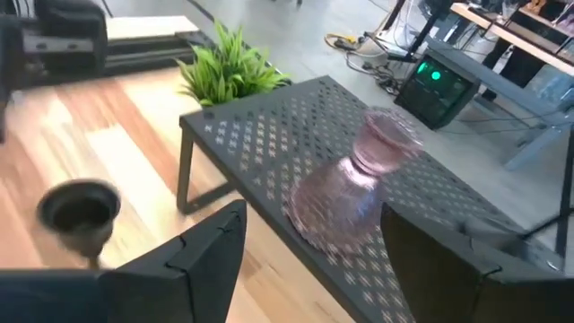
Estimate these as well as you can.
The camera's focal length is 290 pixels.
Right or left: which way to slide the gripper toward the black holder at (x=78, y=206)? Use a full sentence.
Answer: Measured against the claw, the black holder at (x=78, y=206) lies left.
What's the depth of the black holder at (x=78, y=206) in this frame? Use a full sentence.
Answer: Relative to the camera, the black holder at (x=78, y=206) sits at a depth of 140 mm.
